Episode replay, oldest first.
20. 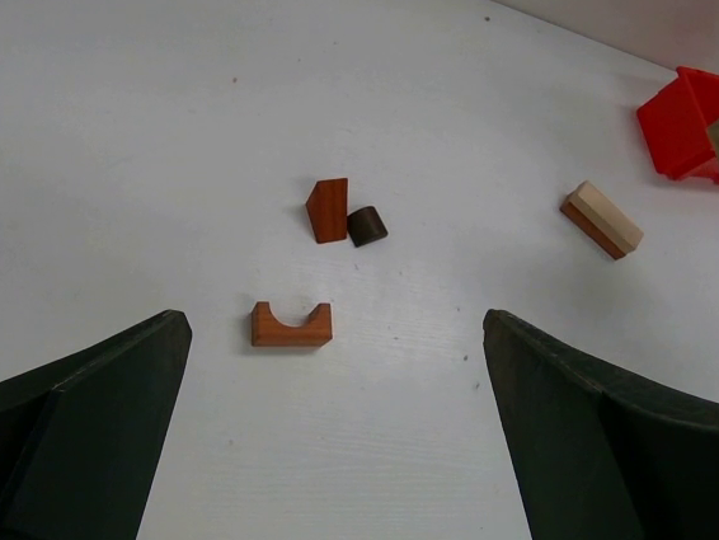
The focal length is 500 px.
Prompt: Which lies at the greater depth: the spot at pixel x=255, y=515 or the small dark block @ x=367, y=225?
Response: the small dark block @ x=367, y=225

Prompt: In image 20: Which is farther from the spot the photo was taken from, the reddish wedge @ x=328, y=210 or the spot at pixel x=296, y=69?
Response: the spot at pixel x=296, y=69

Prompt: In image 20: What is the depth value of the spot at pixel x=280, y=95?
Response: 18.9 inches

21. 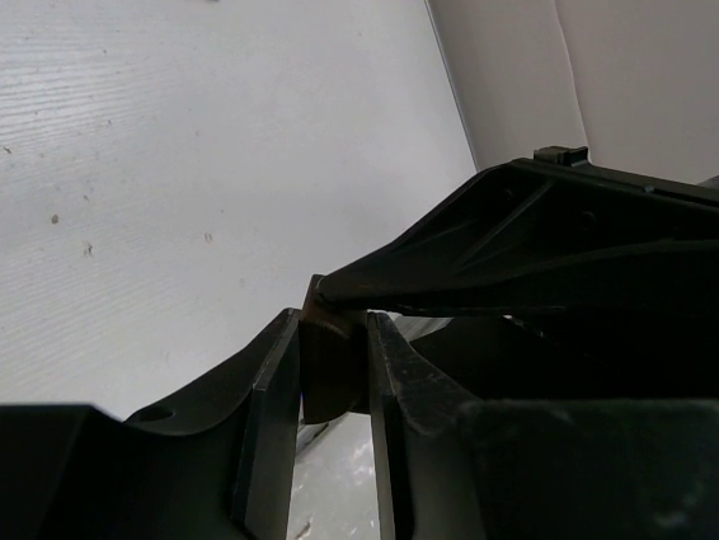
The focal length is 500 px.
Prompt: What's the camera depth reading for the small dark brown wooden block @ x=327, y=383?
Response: 5.4 inches

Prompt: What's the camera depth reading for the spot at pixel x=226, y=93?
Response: 16.1 inches

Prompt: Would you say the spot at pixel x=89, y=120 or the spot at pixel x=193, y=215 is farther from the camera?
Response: the spot at pixel x=193, y=215

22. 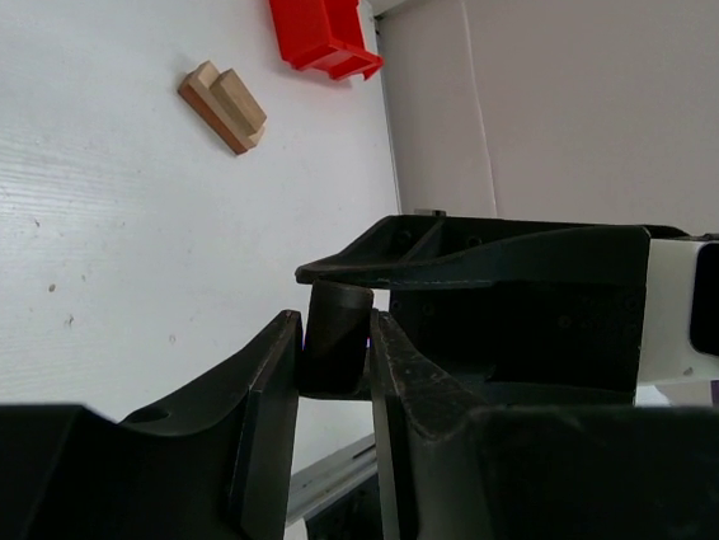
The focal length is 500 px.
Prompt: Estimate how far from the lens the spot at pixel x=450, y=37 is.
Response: 33.5 inches

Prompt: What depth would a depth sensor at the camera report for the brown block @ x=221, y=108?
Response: 18.8 inches

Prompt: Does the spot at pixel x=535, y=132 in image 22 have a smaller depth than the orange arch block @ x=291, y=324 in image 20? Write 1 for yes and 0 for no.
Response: 0

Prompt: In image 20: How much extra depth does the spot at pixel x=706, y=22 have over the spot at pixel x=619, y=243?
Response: 5.0 inches

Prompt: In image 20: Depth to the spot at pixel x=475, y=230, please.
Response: 20.0 inches

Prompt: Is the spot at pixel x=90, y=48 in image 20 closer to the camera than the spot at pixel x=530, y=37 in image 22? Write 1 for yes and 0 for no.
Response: 1

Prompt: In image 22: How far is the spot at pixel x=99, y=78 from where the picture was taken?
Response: 15.7 inches

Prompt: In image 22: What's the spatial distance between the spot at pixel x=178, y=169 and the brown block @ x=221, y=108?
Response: 3.0 inches

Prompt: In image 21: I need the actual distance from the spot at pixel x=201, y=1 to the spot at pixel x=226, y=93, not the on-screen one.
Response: 3.0 inches

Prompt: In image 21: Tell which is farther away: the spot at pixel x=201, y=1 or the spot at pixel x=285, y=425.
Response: the spot at pixel x=201, y=1

